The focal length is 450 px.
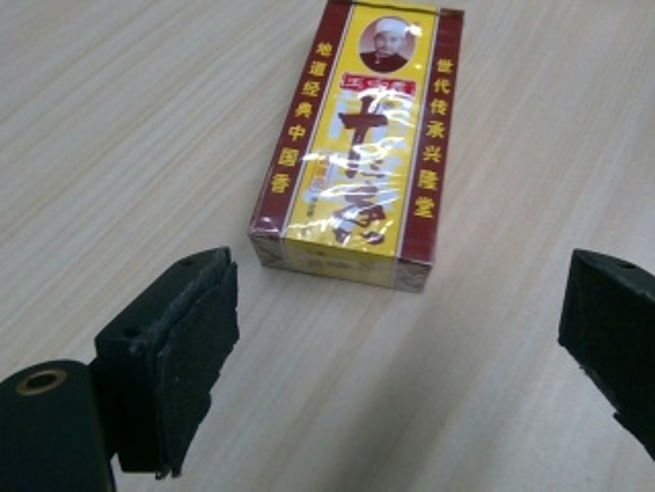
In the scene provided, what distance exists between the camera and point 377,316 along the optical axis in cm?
15.1

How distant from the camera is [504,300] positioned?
0.151 meters

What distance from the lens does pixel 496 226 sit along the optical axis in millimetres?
163

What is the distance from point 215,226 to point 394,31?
10.6cm

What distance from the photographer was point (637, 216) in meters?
0.161

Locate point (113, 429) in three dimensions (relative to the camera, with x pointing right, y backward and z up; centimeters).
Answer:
(-3.2, -6.9, -2.7)

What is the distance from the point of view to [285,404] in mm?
141

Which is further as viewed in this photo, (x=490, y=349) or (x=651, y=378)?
(x=490, y=349)

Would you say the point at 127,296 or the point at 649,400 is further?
the point at 127,296

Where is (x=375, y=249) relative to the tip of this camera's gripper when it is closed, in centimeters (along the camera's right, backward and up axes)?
(-0.3, -2.3, 0.7)

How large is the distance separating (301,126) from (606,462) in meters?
0.145

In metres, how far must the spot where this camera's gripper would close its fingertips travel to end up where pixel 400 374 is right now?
0.046

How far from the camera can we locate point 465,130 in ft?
0.605

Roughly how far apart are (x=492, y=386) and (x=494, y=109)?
0.117m

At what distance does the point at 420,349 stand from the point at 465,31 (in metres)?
0.158

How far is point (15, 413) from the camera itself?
0.193ft

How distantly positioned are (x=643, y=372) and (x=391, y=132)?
109 millimetres

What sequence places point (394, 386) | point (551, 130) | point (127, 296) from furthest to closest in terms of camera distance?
point (551, 130) > point (127, 296) > point (394, 386)

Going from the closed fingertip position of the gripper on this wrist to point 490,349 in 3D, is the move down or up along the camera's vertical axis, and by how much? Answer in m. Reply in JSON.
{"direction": "down", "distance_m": 0.027}

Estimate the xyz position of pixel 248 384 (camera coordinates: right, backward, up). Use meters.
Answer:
(-0.025, -0.144, -0.044)

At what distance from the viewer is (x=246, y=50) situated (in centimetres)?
21.3

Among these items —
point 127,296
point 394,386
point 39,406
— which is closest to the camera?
point 39,406

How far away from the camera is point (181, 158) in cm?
18.6

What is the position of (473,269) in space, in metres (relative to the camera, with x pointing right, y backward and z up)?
(0.053, -0.157, -0.008)

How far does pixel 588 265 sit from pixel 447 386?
0.071 metres

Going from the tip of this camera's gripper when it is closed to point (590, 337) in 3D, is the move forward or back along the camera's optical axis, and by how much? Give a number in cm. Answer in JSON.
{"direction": "back", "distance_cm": 2.9}

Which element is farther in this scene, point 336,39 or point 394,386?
point 336,39
